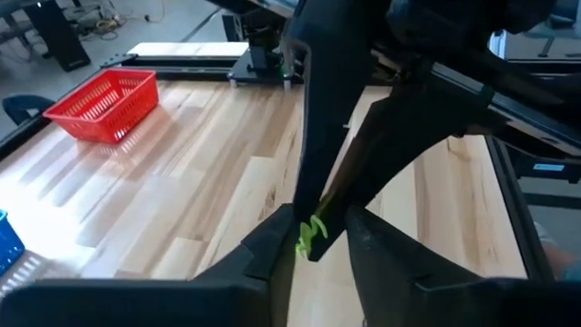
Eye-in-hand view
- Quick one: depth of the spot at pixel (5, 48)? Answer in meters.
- 3.292 meters
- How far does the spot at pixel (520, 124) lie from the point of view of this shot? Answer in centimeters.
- 10.9 centimeters
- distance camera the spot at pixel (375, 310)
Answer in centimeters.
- 7.8 centimeters
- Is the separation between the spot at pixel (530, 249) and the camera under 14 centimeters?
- no
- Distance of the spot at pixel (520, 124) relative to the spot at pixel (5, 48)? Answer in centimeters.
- 459.3 centimeters
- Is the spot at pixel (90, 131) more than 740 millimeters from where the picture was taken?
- no
